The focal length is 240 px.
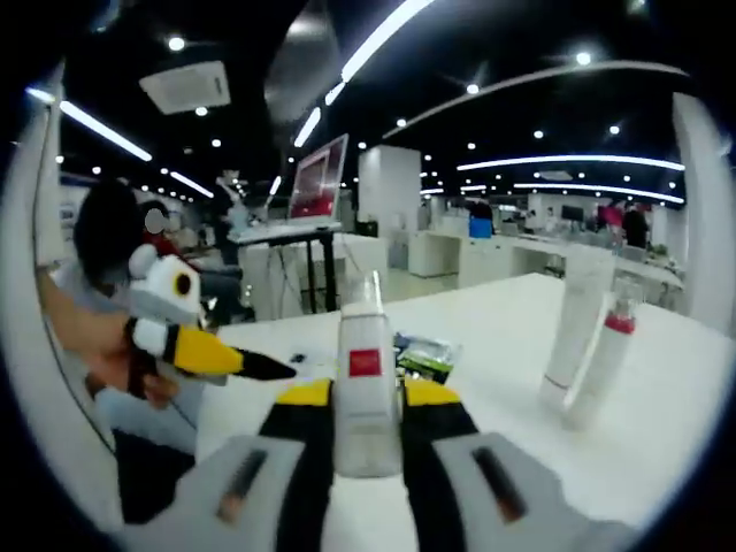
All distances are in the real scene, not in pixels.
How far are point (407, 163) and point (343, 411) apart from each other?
16.422ft

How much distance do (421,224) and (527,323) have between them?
144.23 inches

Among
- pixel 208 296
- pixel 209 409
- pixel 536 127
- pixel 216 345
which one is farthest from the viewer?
pixel 536 127

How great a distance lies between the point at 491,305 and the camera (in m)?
0.547

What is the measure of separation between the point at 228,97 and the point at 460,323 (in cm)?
311.7

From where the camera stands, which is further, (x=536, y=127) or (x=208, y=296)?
(x=536, y=127)

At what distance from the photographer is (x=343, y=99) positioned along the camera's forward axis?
284.3 centimetres

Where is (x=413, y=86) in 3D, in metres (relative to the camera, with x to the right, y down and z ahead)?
(0.574, -2.458, 2.412)

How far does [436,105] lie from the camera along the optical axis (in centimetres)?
278.7

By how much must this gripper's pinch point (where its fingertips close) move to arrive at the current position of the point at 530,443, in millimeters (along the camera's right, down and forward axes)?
(149, 113, 26)

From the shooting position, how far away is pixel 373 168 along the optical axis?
4.448 meters

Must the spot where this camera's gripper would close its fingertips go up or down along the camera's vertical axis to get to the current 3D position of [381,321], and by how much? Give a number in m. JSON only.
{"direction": "up", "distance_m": 0.031}

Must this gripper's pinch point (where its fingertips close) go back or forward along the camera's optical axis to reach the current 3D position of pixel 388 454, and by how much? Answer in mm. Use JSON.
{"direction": "back", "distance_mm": 52}

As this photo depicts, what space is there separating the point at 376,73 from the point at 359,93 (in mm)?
576

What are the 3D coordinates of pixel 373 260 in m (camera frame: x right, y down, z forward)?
(0.032, -0.125, 2.133)

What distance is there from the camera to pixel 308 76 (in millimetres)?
476

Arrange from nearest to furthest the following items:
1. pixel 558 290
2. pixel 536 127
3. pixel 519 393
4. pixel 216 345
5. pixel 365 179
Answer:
pixel 216 345, pixel 519 393, pixel 558 290, pixel 536 127, pixel 365 179

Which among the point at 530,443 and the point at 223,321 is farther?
the point at 223,321

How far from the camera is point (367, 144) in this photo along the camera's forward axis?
4.599 m

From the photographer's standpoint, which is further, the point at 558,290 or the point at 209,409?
the point at 558,290

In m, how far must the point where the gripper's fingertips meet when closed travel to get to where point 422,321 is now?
0.358

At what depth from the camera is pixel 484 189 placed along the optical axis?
5.082 meters

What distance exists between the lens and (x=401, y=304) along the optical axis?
569mm

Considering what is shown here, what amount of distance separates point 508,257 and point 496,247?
20.6 centimetres

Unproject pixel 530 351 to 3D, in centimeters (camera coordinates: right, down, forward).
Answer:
(27.1, 12.9, 32.4)

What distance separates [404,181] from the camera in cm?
449.4

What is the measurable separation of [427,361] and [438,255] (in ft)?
11.649
